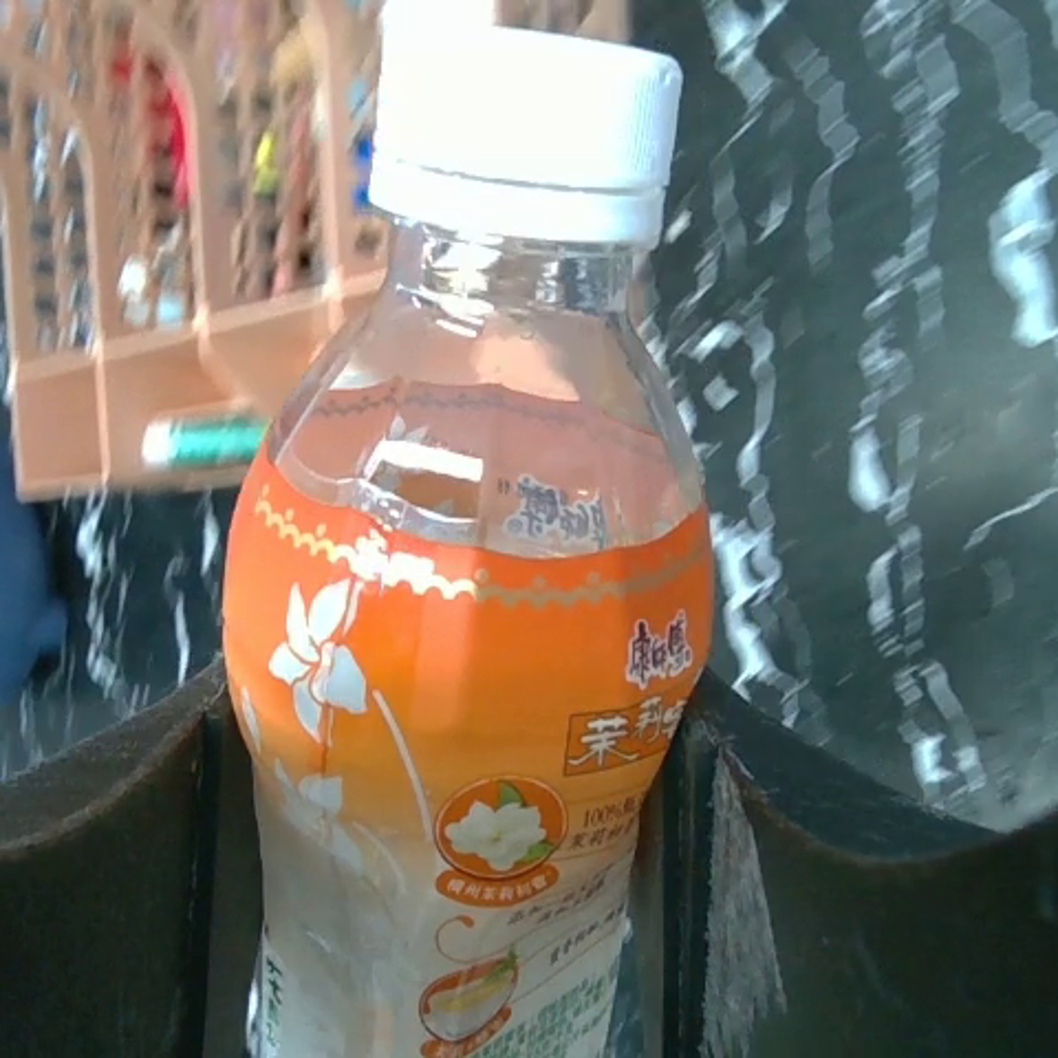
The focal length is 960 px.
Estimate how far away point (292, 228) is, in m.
0.457
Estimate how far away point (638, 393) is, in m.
0.101
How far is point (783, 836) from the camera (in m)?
0.070
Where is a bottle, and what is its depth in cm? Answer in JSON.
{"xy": [468, 545], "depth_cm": 8.9}
